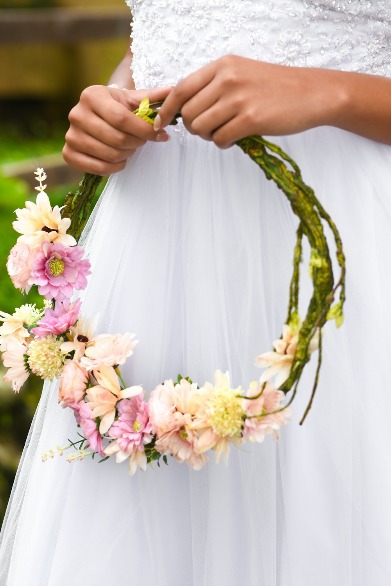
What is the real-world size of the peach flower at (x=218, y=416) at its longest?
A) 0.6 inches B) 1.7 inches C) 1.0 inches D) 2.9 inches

D

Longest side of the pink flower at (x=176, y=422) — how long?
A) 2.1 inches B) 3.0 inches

B

